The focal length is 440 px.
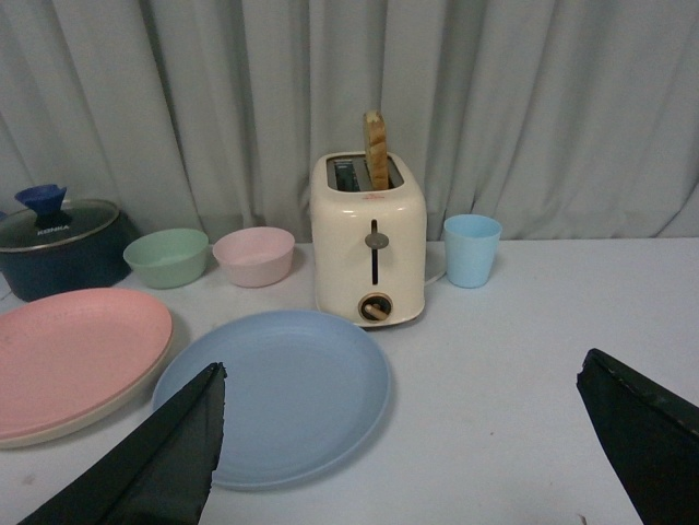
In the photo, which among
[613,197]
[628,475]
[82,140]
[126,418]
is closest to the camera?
[628,475]

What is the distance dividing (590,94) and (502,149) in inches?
5.09

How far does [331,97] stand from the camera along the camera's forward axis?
58.5 centimetres

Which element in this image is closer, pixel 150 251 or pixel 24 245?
pixel 24 245

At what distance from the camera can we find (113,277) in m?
0.625

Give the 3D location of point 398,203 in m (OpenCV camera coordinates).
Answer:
(0.051, -0.067, 0.459)

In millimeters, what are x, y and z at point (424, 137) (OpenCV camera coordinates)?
(102, -180, 597)

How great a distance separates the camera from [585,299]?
0.576 metres

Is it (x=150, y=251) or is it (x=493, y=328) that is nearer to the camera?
(x=493, y=328)

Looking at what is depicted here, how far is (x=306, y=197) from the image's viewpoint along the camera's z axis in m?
0.667

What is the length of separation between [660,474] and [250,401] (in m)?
0.396

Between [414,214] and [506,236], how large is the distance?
1.046 ft

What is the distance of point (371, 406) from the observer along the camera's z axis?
1.345 feet

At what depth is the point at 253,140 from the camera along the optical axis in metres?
0.624

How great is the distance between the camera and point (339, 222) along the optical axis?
1.490ft

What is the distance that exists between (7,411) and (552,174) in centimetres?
73.7

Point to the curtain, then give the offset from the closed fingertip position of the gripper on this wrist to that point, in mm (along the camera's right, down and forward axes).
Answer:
[524, 108], offset (228, -237, 483)

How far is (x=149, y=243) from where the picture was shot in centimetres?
65.7
